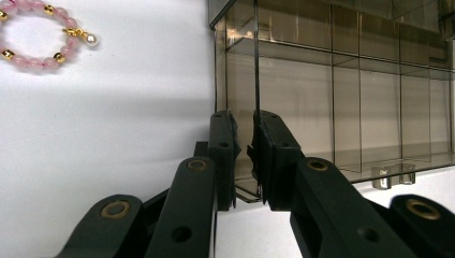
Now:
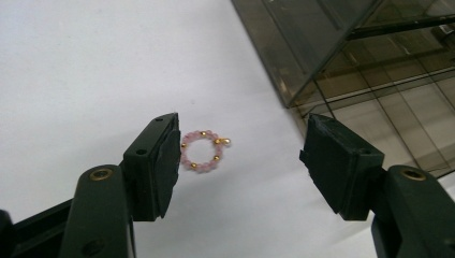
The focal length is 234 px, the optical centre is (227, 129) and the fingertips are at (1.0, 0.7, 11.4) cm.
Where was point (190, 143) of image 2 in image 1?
[18, 15]
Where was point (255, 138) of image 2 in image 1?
[144, 52]
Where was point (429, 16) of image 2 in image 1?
out of view
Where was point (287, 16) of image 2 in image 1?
out of view
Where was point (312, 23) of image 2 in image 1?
out of view
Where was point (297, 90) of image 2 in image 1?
[226, 4]
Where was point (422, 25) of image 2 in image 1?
out of view
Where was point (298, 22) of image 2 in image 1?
out of view
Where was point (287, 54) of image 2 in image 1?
out of view
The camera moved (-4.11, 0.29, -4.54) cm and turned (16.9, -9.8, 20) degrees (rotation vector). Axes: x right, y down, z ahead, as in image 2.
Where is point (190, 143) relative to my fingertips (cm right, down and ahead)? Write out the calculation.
In image 1: (18, 15)
Lens distortion: small
Corrected for the turn = (18, 15) rotated by (-16.9, 9.8, -20) degrees = (78, 156)
Parallax in x = 78 - 190 = -112 px
Pixels from centre = 78 - 227 = -149 px
Depth = (focal length * move right - pixels from centre * move ahead) / parallax = (234 * (-4.11) - (-149) * (-4.54)) / (-112) = (-961.74 - 676.46) / (-112) = -1638.2 / (-112) = 14.6 cm
Right of the camera = (x - centre x) * depth / focal length = (190 - 227) * 14.6 / 234 = -2.3 cm
Down from the camera = (y - centre y) * depth / focal length = (143 - 129) * 14.6 / 234 = 0.9 cm
From the fingertips = (right, down, depth) - fingertips = (-2.3, 0.9, 14.6) - (1.0, 0.7, 11.4) = (-3.3, 0.2, 3.2) cm
Would the fingertips close on that exact spot? no
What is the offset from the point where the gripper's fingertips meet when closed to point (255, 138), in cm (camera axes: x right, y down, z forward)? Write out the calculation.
In image 1: (144, 52)
Lens distortion: small
Corrected for the turn = (144, 52) rotated by (-16.9, 9.8, -20) degrees = (181, 148)
Parallax in x = 181 - 255 = -74 px
Pixels from centre = 181 - 227 = -46 px
Depth = (focal length * move right - pixels from centre * move ahead) / parallax = (234 * (-4.11) - (-46) * (-4.54)) / (-74) = (-961.74 - 208.84) / (-74) = -1170.58 / (-74) = 15.8 cm
Right of the camera = (x - centre x) * depth / focal length = (255 - 227) * 15.8 / 234 = 1.9 cm
Down from the camera = (y - centre y) * depth / focal length = (138 - 129) * 15.8 / 234 = 0.6 cm
From the fingertips = (right, down, depth) - fingertips = (1.9, 0.6, 15.8) - (1.0, 0.7, 11.4) = (0.9, -0.1, 4.4) cm
Would the fingertips close on that exact spot? no
